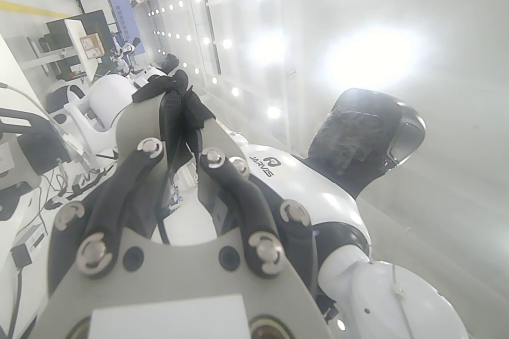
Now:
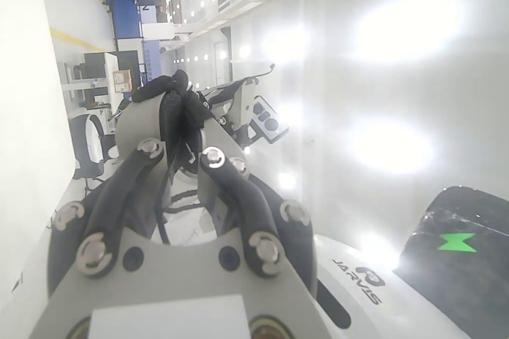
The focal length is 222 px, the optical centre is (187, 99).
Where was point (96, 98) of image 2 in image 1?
[72, 68]
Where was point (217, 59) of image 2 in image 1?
[193, 3]
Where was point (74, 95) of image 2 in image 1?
[48, 68]
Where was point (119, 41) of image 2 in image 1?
[83, 2]
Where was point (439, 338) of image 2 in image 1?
[312, 192]
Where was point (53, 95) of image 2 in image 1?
[14, 74]
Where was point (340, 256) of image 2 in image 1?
[260, 156]
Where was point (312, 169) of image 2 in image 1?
[294, 97]
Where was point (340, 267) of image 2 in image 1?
[257, 163]
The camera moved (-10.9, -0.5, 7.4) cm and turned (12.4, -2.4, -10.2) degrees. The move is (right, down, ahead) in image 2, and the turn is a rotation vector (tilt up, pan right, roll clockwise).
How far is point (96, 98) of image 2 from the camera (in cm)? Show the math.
In image 1: (72, 68)
Lens distortion: small
Without the rotation = (72, 68) rotated by (-12.4, 2.4, 10.2) degrees = (88, 98)
Parallax in x = 88 - 96 = -8 px, too small to triangulate
Depth ≈ 295.7 cm
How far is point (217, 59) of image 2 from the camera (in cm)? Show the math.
In image 1: (193, 3)
Lens distortion: small
Without the rotation = (193, 3) rotated by (-12.4, 2.4, 10.2) degrees = (213, 59)
Parallax in x = 213 - 217 = -4 px, too small to triangulate
Depth ≈ 657.7 cm
